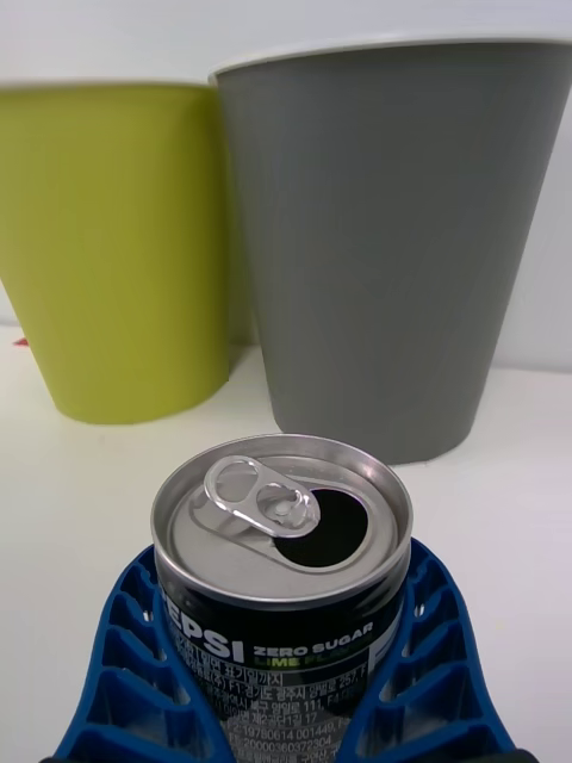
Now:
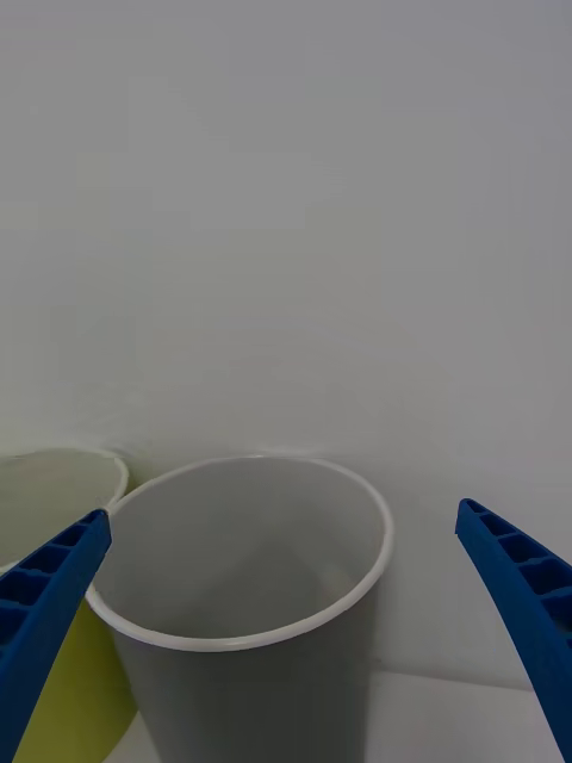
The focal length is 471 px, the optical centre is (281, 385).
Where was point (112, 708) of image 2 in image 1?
[199, 362]
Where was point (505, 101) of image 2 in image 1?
out of view
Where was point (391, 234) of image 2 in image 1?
out of view
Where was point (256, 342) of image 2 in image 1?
out of view
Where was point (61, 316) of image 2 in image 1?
out of view
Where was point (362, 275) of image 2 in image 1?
out of view
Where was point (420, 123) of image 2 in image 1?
out of view
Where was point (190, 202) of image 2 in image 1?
out of view
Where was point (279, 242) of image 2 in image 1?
out of view
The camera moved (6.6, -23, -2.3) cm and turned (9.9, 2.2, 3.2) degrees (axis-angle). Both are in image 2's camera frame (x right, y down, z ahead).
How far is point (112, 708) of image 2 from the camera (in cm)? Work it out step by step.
Match in image 1: (199, 362)
Lens distortion: too large to triangulate
Depth ≈ 40.2 cm
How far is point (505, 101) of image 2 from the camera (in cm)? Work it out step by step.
Match in image 1: out of view, so can't triangulate
Depth ≈ 28.9 cm
